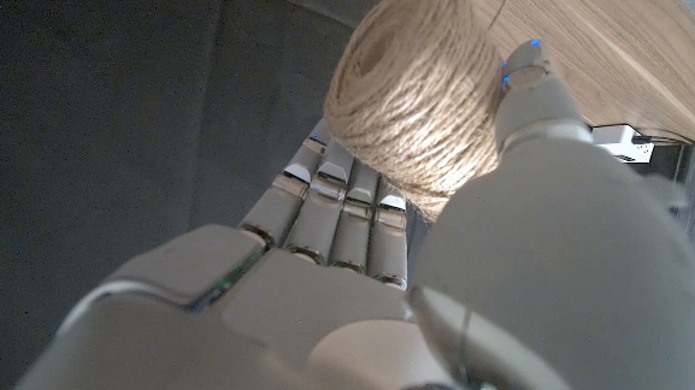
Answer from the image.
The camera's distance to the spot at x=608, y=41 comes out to 16.0 inches.
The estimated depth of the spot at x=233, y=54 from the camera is 16.4 inches.
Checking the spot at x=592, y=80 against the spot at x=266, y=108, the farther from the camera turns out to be the spot at x=592, y=80.
